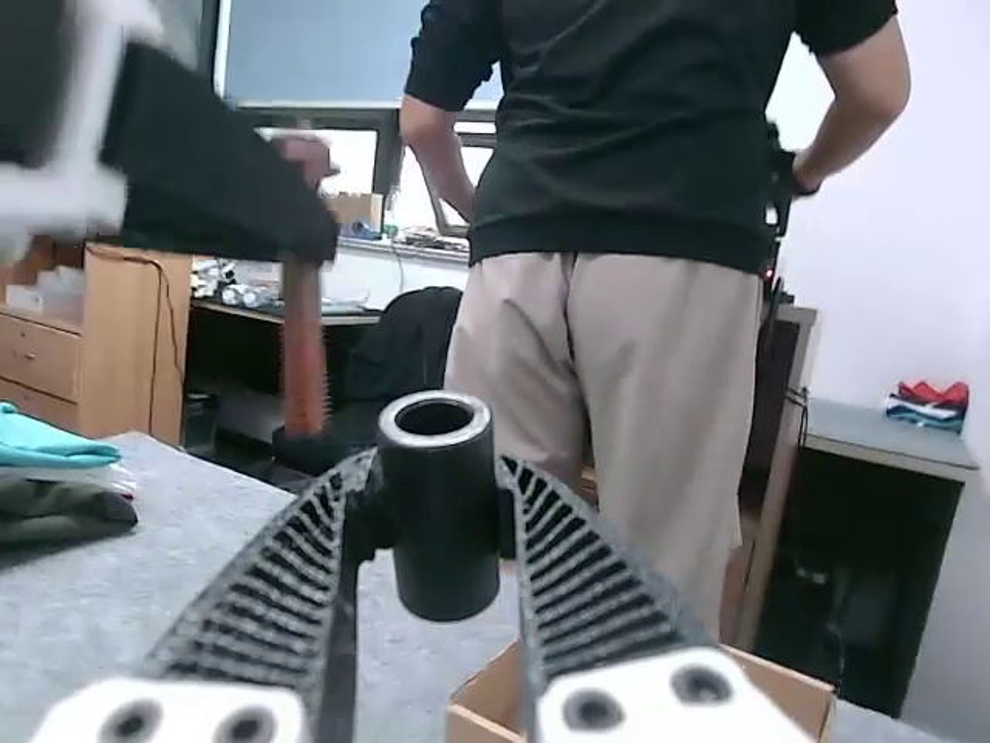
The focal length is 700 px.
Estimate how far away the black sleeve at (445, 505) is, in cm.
12.1
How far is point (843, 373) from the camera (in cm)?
173.0
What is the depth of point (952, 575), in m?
1.340
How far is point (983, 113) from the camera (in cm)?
159.9
